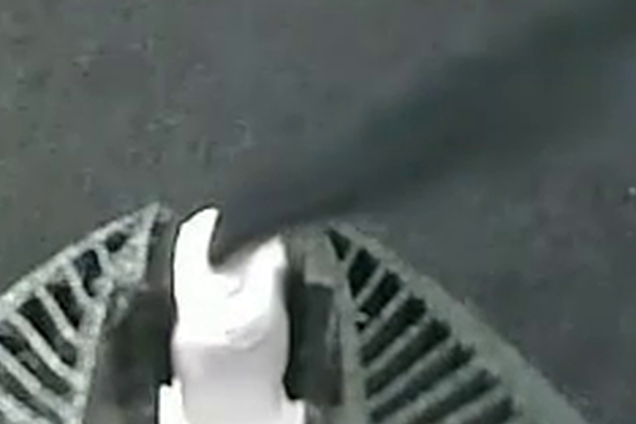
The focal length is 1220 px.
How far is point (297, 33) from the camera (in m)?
0.258
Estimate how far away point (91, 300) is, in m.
0.118
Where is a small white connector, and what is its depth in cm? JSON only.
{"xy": [224, 411], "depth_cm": 12.8}
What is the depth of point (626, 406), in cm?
22.8
